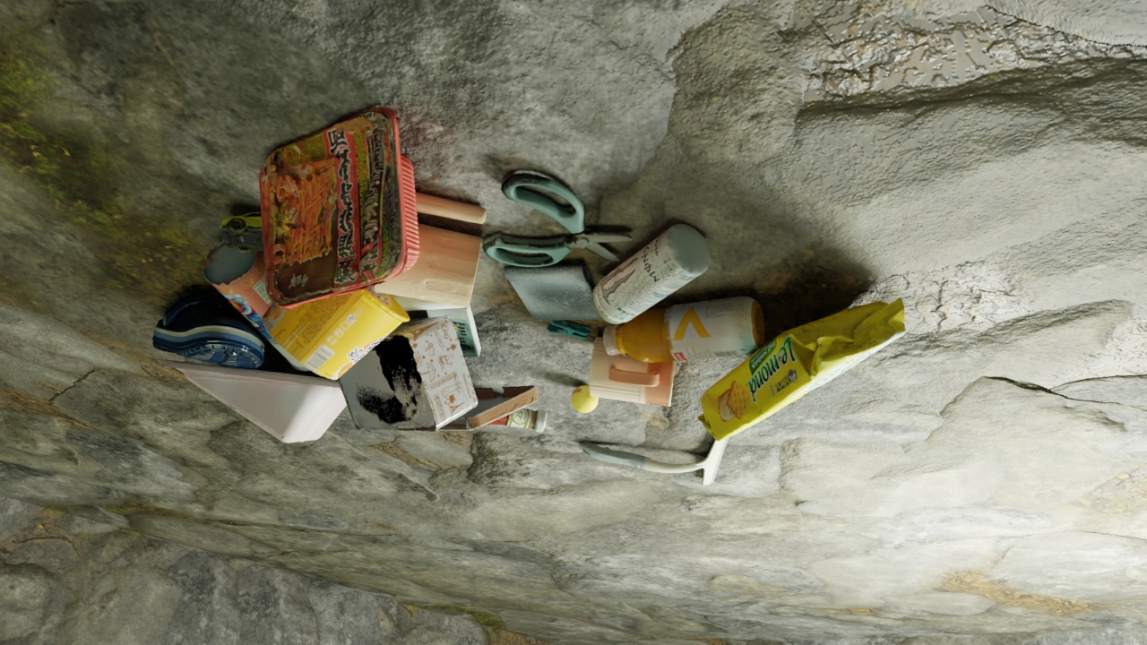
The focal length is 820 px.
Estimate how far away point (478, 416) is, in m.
1.240
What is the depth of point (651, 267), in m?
0.863
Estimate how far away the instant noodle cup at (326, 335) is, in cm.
93.0
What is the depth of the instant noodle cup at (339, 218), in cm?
79.2
